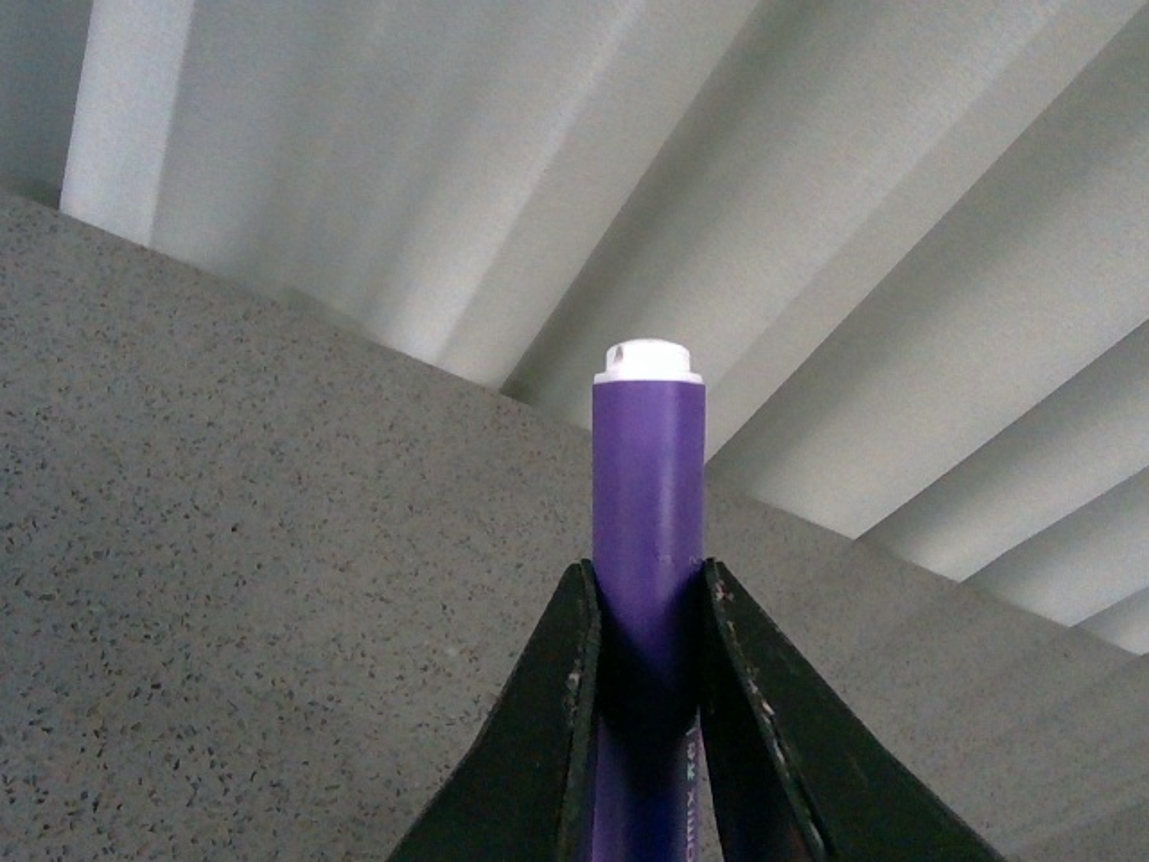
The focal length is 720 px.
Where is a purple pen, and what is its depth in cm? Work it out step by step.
Location: (649, 394)
Edges: (602, 600), (695, 600)
Size in pixels = 695 - 602 = 93 px
Physical size ~ 1.2 cm
Depth = focal length * physical size / size in pixels = 720 * 1.2 / 93 = 9.3 cm
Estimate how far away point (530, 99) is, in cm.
32.3
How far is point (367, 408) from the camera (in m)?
0.361
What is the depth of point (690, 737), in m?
0.090
